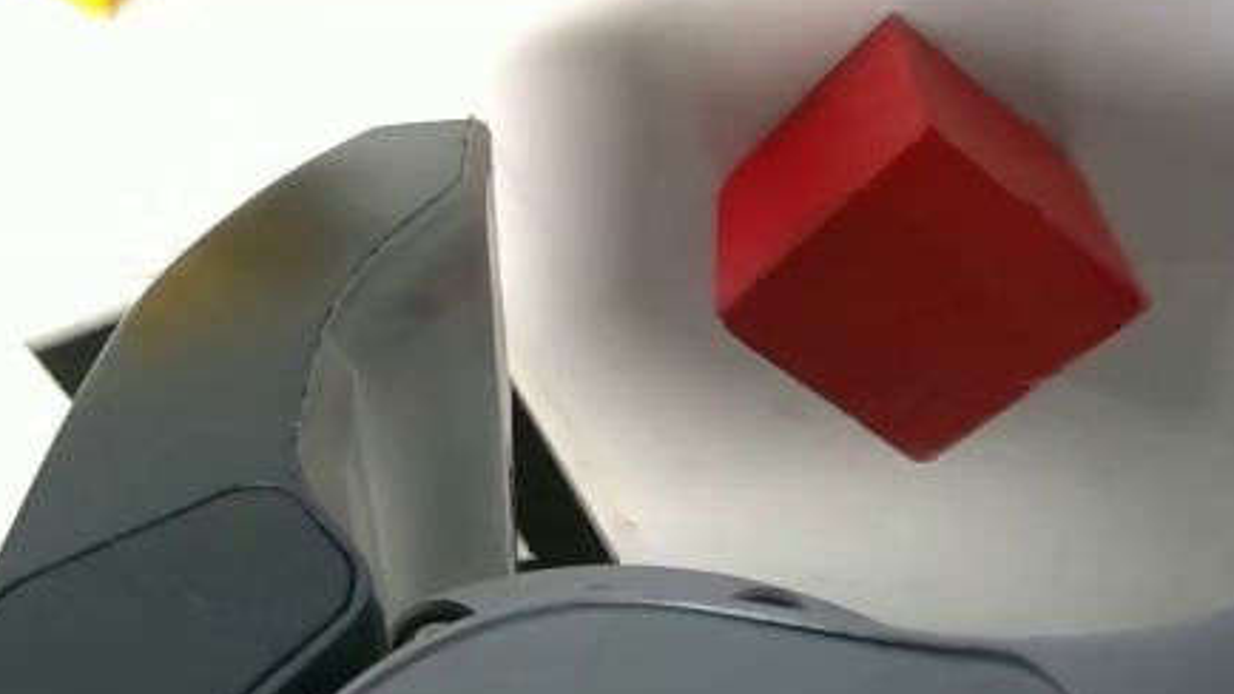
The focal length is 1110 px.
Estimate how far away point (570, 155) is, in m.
0.192
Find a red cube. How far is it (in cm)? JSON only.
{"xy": [922, 243], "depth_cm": 14.3}
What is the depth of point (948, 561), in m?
0.224
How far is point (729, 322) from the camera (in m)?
0.155
